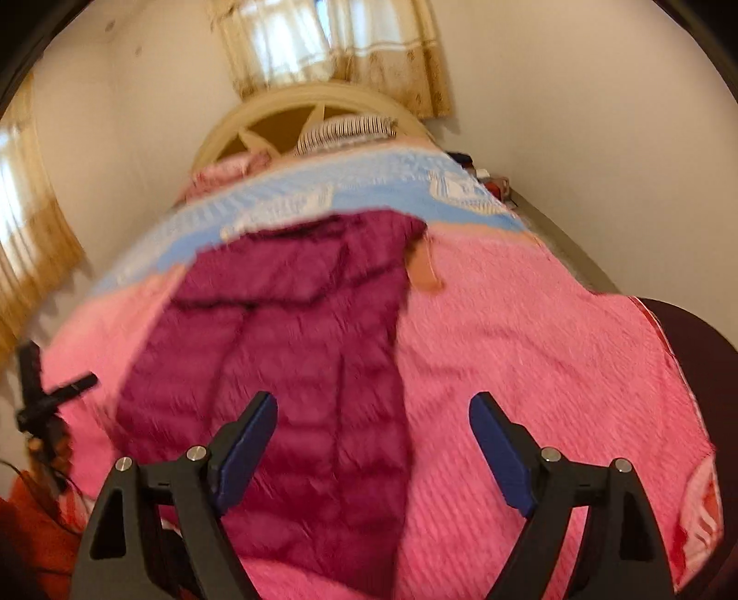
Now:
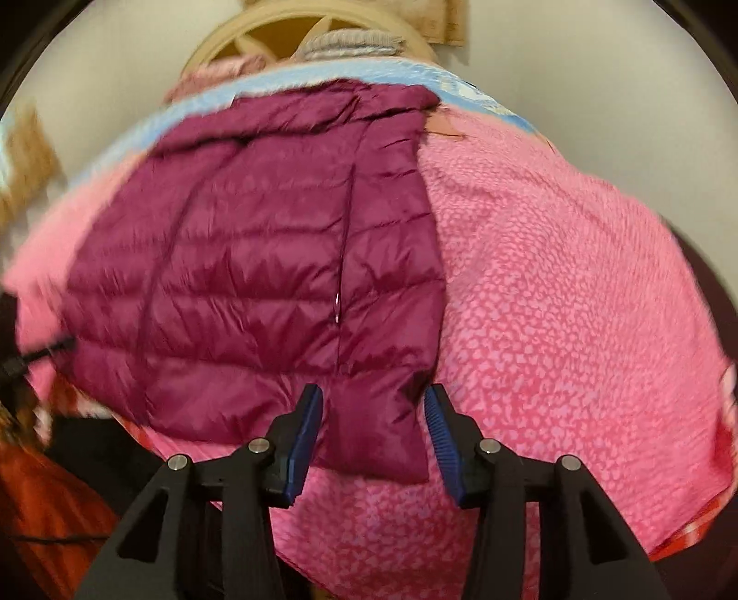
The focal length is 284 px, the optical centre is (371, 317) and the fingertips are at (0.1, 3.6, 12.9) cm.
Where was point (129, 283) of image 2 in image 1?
[179, 442]
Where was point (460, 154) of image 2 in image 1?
[435, 320]
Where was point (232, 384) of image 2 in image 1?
[268, 525]
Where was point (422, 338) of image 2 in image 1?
[389, 514]
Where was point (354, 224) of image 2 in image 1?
[344, 420]
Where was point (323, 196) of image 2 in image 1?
[319, 395]
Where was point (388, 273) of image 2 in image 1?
[368, 466]
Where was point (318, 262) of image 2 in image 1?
[320, 456]
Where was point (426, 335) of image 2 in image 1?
[392, 512]
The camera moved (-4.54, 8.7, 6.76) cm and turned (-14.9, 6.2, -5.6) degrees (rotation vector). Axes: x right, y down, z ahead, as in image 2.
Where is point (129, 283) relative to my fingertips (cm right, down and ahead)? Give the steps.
Same point in image 1: (179, 442)
Lens distortion: too large to triangulate
Estimated depth: about 18.6 cm
Right of the camera: about -22.0 cm
Down from the camera: about -3.1 cm
Offset = (right, down, depth) - fingertips = (-22.0, -3.1, 18.6) - (0.1, 3.6, 12.9) = (-22.1, -6.7, 5.7) cm
Between the fingers? no
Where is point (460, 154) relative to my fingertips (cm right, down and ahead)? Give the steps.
Same point in image 1: (435, 320)
Lens distortion: too large to triangulate
Estimated depth: about 23.5 cm
Right of the camera: about 8.7 cm
Down from the camera: about -16.0 cm
Offset = (right, down, depth) - fingertips = (8.7, -16.0, 23.5) - (0.1, 3.6, 12.9) = (8.6, -19.6, 10.6) cm
Between the fingers? no
